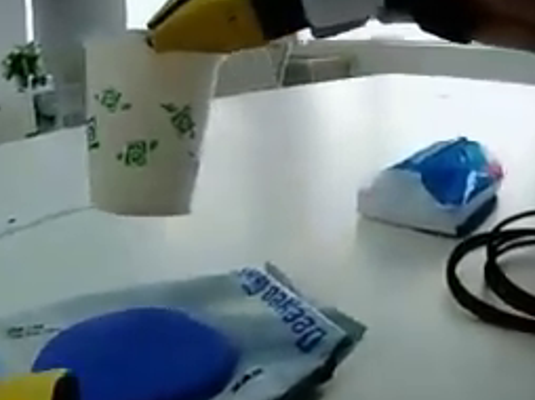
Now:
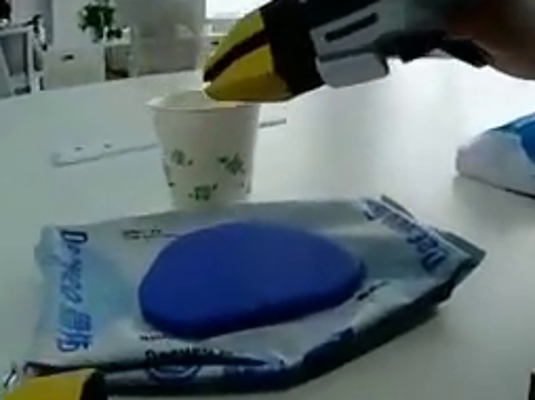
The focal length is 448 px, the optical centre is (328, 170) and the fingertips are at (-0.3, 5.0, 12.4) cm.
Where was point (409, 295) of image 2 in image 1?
[281, 386]
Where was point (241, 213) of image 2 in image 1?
[124, 299]
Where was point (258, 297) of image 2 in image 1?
[132, 394]
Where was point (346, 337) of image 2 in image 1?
out of view
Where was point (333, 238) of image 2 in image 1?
[211, 321]
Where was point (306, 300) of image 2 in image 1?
[179, 394]
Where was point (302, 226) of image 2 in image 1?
[182, 308]
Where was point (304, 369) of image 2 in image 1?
out of view
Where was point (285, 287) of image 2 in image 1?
[160, 380]
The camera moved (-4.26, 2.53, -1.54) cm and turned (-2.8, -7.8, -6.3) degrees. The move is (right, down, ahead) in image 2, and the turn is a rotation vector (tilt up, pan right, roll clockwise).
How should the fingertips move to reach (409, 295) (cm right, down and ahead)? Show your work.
Match in image 1: (281, 386)
Lens distortion: too large to triangulate
Estimated depth ≈ 20.0 cm
Right of the camera ≈ 3.8 cm
Down from the camera ≈ 5.8 cm
Offset = (right, down, depth) - fingertips = (3.8, 5.8, 20.0) - (-0.3, 5.0, 12.4) = (4.1, 0.8, 7.6) cm
Is that point where the fingertips would close? no
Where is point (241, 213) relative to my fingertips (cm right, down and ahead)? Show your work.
Match in image 1: (124, 299)
Lens distortion: too large to triangulate
Estimated depth ≈ 26.3 cm
Right of the camera = (x - centre x) * depth / focal length = (241 - 328) * 26.3 / 448 = -5.1 cm
Down from the camera = (y - centre y) * depth / focal length = (213 - 170) * 26.3 / 448 = 2.5 cm
Offset = (right, down, depth) - fingertips = (-5.1, 2.5, 26.3) - (-0.3, 5.0, 12.4) = (-4.8, -2.5, 13.9) cm
Is that point where the fingertips would close? no
